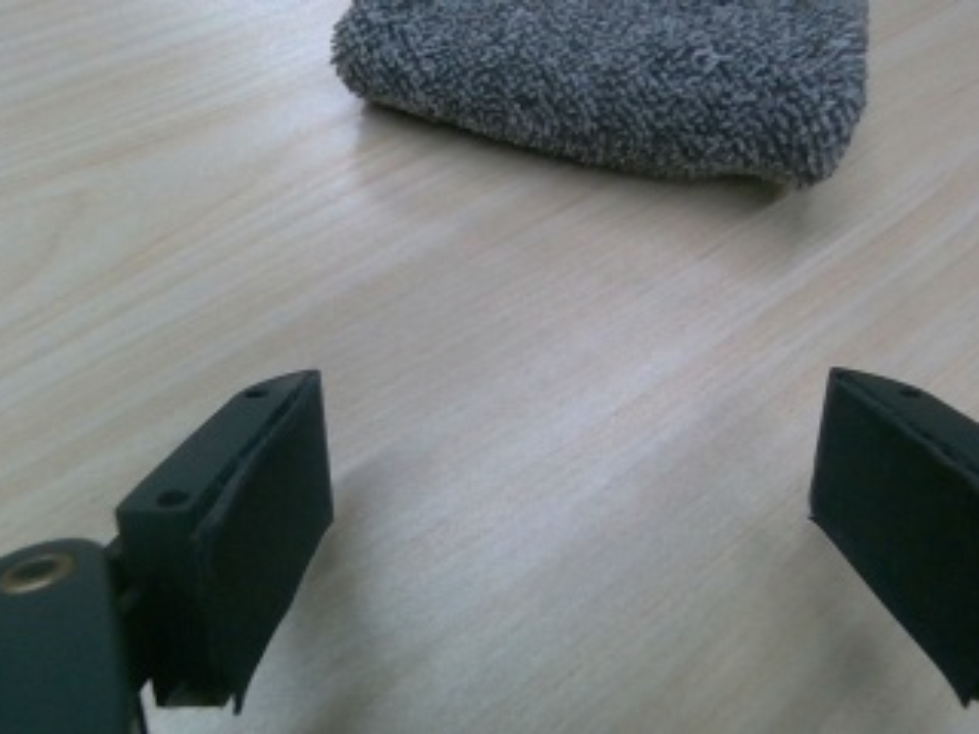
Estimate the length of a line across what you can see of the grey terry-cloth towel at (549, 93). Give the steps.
Physical span: about 10.6 cm
Edge pixels: (356, 93), (864, 93)
Span in pixels = 864 - 356 = 508 px
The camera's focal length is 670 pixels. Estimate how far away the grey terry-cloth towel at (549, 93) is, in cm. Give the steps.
Distance = focal length * physical span / span in pixels = 670 * 10.6 / 508 = 14.0 cm
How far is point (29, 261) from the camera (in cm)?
13.6
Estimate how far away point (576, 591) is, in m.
0.109
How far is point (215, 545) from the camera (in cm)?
6.4
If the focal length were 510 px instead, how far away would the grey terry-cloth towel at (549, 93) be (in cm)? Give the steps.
Distance = focal length * physical span / span in pixels = 510 * 10.6 / 508 = 10.6 cm
